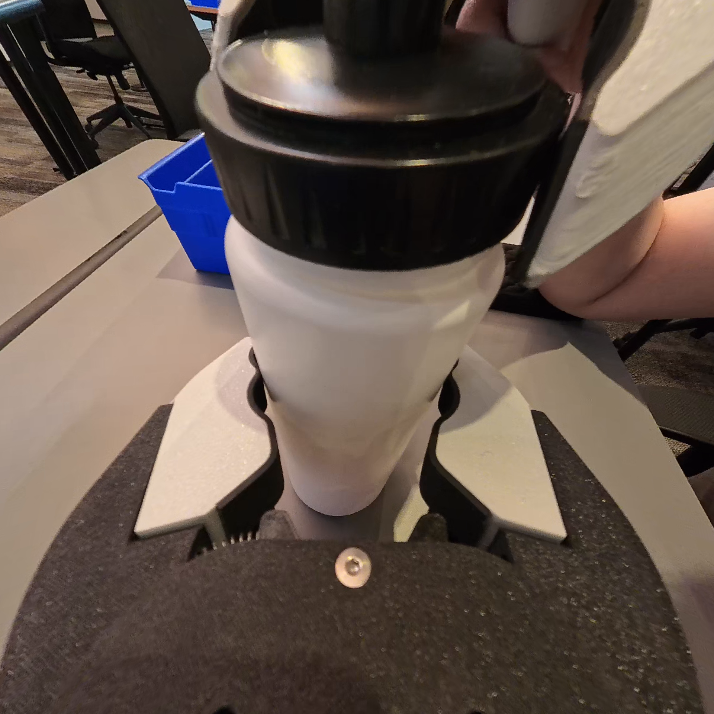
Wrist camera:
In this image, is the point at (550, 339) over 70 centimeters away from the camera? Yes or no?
No
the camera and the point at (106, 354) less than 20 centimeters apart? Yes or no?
No
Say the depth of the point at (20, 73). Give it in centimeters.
58.2 centimeters
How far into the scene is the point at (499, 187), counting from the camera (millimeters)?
44 millimeters
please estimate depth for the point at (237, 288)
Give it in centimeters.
7.1 centimeters
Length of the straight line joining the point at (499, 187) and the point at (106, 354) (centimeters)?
33.0 centimeters
